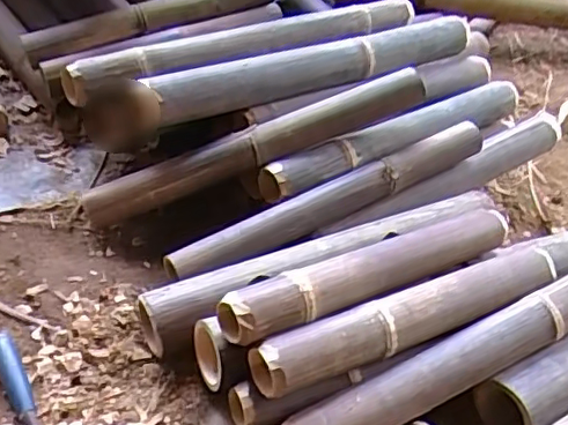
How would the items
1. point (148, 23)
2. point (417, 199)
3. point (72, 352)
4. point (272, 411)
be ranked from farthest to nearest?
point (148, 23) → point (417, 199) → point (72, 352) → point (272, 411)

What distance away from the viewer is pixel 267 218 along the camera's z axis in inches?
32.11

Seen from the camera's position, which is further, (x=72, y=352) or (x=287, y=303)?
(x=72, y=352)

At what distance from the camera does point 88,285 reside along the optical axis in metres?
0.766

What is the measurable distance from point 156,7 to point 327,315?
24.70 inches

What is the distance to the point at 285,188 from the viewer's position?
0.841 meters

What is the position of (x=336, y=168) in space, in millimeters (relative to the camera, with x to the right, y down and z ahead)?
(69, -59, 870)

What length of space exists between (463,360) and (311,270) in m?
0.178

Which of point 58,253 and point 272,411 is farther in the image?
point 58,253

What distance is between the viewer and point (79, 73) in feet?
2.701

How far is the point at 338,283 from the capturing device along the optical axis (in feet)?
2.204

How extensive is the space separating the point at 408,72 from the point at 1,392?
2.095 ft

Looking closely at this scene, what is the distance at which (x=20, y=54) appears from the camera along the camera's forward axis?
3.402ft

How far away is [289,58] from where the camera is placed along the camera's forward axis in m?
0.932

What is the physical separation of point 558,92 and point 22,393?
1127 millimetres

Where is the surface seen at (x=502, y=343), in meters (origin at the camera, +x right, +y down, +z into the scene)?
(0.228, 0.137, 0.695)

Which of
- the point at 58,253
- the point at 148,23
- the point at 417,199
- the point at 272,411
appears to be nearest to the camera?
the point at 272,411

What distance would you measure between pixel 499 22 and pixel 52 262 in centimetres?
108.3

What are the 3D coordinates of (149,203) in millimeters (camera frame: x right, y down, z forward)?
(-170, -11, 820)

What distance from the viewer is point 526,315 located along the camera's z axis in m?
0.716

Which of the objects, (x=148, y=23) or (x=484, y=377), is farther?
(x=148, y=23)

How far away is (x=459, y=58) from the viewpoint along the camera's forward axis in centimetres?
112.4

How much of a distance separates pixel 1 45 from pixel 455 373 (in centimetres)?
86.9
